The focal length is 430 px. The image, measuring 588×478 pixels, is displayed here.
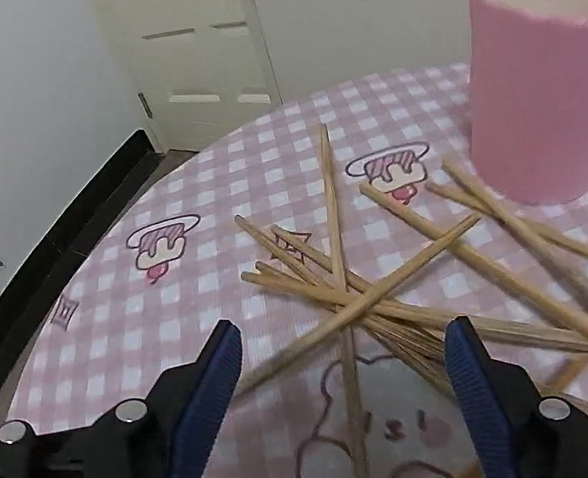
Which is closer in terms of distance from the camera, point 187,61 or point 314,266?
point 314,266

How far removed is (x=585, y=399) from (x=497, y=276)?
0.073 metres

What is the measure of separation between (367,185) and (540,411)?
0.622 feet

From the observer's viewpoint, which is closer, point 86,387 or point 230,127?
point 86,387

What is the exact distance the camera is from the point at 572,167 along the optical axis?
185mm

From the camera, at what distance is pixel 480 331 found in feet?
0.565

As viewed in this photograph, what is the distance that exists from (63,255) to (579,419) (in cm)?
163.8

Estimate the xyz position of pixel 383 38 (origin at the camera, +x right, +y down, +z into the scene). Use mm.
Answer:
(100, -232, 455)

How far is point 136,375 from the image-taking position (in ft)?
0.668

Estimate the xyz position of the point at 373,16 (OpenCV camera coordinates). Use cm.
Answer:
(8.6, -25.3, 43.9)

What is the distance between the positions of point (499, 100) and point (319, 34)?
14.35 inches

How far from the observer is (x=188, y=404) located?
8.3 cm

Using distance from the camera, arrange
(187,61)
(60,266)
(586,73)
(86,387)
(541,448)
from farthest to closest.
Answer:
(60,266) → (187,61) → (86,387) → (586,73) → (541,448)

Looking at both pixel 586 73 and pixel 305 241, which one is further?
pixel 305 241

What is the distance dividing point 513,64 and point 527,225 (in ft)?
0.273

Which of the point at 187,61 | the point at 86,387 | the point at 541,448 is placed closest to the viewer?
the point at 541,448

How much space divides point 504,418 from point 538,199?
17.0cm

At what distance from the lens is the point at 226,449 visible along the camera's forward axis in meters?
0.168

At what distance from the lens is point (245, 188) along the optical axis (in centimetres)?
27.8

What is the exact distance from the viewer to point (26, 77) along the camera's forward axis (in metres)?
1.161

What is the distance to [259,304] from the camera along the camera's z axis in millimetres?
214

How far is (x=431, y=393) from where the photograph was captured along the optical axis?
0.162 metres

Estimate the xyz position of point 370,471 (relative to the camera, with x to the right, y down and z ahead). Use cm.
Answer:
(2.7, 9.0, 14.7)
